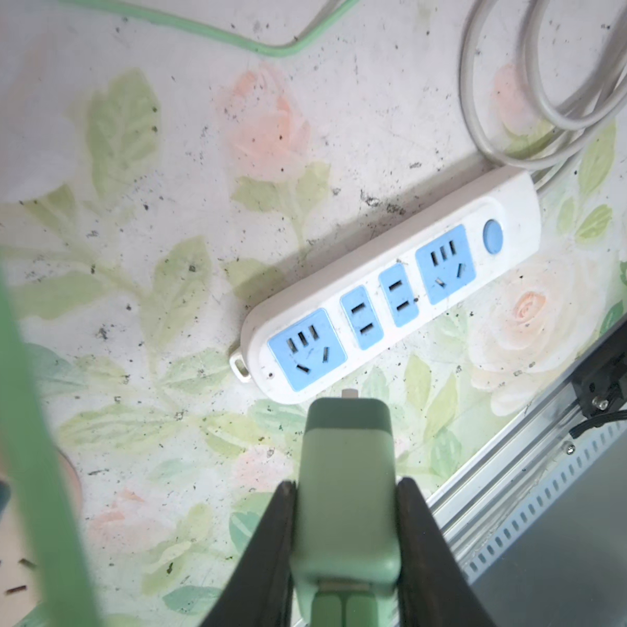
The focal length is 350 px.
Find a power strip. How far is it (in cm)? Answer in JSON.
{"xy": [329, 323], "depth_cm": 18.6}
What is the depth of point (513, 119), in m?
0.226
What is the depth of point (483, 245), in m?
0.208
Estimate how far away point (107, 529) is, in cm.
20.3
